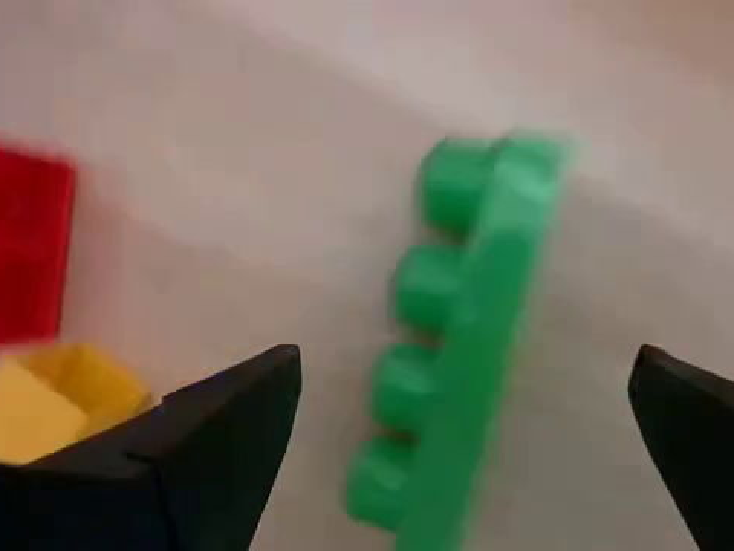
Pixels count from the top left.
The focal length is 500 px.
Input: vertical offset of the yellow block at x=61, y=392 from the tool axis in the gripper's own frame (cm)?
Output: down 4 cm
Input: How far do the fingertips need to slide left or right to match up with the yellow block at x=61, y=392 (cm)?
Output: left 13 cm
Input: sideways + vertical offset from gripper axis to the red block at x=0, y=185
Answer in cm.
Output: left 14 cm, up 3 cm
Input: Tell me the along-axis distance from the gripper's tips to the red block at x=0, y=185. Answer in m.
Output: 0.06 m
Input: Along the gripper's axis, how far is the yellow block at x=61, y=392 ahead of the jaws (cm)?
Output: 5 cm
